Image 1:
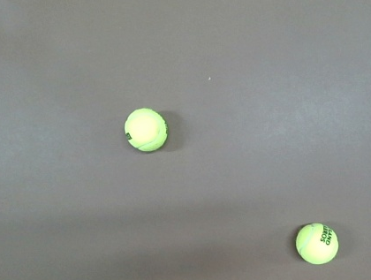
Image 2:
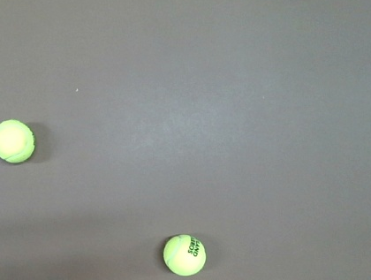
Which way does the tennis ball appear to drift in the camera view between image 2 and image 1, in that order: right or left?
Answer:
right
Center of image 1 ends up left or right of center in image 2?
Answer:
left
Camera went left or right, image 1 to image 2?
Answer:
right
